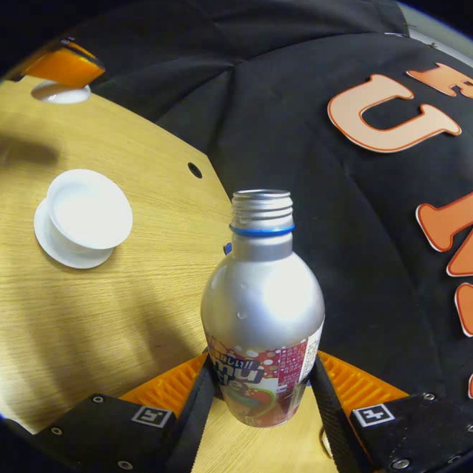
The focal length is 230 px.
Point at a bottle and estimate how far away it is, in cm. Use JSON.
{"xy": [263, 307], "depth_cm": 8.6}
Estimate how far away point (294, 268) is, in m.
0.096
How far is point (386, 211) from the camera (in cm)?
34.2
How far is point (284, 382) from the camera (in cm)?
9.9
